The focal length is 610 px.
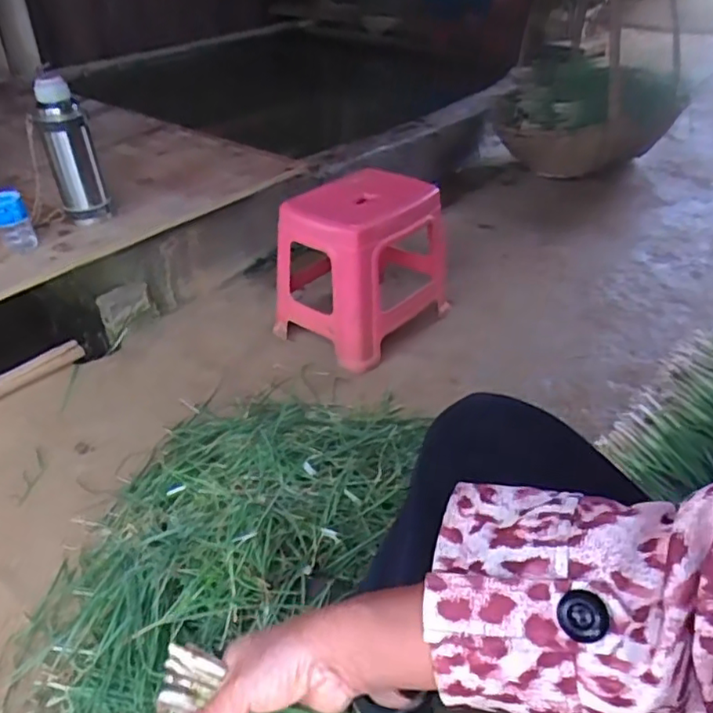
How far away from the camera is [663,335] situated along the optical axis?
4.719ft

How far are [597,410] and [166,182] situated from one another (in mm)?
1183

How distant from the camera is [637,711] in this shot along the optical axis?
0.313 m

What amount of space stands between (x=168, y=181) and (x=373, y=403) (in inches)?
33.24

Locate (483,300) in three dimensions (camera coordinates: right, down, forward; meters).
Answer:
(0.334, -0.148, 1.617)

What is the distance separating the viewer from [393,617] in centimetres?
37.2

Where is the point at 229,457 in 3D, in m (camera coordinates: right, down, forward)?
(-0.192, 0.153, 0.926)

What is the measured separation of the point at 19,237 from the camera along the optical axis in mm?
1251

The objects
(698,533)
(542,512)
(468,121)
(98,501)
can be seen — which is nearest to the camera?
(698,533)

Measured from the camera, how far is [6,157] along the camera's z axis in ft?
5.741

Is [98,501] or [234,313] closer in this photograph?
[98,501]

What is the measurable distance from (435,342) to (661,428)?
61.6cm

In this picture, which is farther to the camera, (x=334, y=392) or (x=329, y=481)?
(x=334, y=392)

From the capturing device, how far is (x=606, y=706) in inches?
12.53

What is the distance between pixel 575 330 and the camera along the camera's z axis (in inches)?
57.82

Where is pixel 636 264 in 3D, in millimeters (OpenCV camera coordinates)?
(795, -261, 1738)

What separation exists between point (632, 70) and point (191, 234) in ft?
6.204

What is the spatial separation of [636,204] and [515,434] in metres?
1.931

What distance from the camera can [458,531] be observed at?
38.6 cm

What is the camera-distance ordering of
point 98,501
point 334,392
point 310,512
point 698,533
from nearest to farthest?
point 698,533 < point 310,512 < point 98,501 < point 334,392

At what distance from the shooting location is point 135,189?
1536mm

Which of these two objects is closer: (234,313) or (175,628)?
(175,628)

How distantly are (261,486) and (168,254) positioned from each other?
2.698ft
